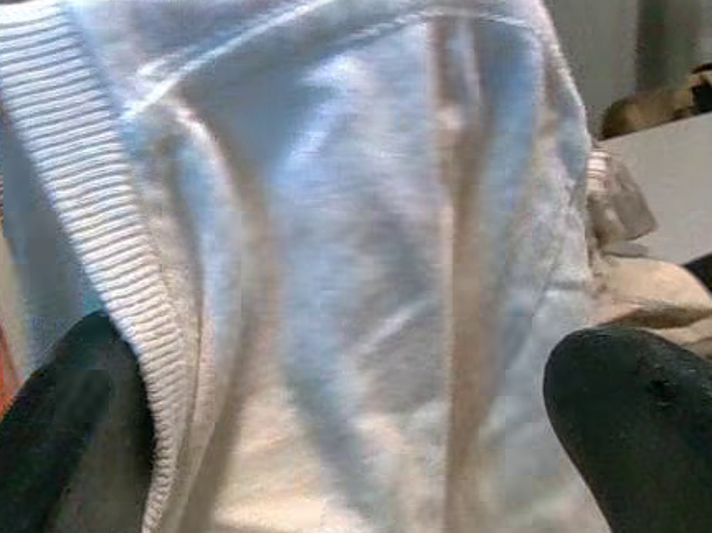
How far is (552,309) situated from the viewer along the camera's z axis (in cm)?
13.5

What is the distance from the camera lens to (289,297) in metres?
0.102

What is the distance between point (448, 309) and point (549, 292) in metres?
0.028

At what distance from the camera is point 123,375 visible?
0.076m

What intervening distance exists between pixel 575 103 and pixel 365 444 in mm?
81

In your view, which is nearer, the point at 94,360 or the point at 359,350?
the point at 94,360

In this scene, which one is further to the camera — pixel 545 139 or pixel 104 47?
pixel 545 139

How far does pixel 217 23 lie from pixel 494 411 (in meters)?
0.092

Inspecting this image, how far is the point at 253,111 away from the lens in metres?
0.094

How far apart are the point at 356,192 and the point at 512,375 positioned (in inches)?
2.26

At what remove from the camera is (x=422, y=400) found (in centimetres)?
11.6

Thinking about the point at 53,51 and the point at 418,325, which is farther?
the point at 418,325

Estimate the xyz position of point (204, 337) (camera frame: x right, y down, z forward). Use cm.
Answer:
(-2.1, 1.0, 8.9)

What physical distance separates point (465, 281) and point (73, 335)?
0.072m

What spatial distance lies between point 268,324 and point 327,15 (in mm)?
47

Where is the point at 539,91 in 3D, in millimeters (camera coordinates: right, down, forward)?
(33, -31, 122)

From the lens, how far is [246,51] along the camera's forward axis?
0.092 meters

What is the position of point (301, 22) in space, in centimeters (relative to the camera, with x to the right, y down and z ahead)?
(-0.8, -3.5, 9.6)

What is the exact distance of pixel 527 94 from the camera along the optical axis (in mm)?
120

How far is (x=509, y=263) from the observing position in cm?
12.9

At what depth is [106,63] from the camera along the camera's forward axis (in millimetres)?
80
